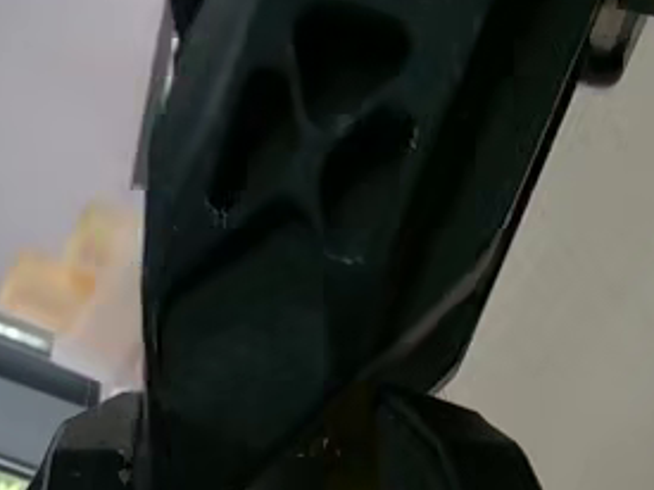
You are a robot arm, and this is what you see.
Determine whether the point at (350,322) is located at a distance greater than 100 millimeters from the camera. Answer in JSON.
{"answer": false}
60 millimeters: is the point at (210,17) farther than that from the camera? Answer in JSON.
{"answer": true}
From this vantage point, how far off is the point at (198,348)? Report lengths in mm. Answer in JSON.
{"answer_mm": 85}
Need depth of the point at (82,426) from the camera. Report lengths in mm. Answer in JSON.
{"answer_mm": 78}
